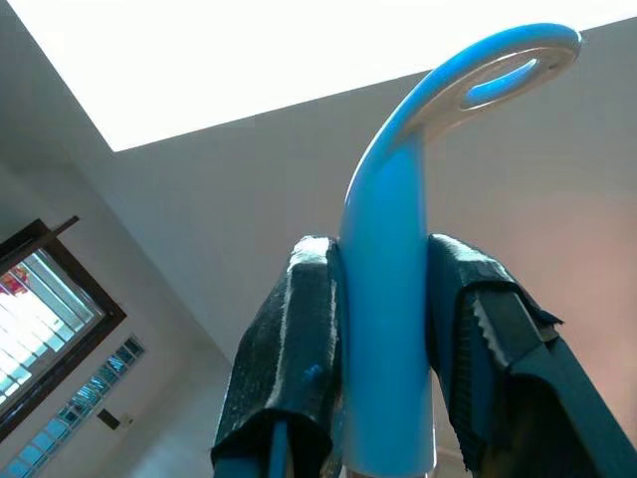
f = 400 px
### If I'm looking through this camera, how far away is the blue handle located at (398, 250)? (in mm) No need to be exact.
82mm

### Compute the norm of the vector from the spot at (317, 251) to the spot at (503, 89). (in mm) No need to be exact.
57mm

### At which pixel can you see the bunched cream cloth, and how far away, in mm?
Can't see any bunched cream cloth

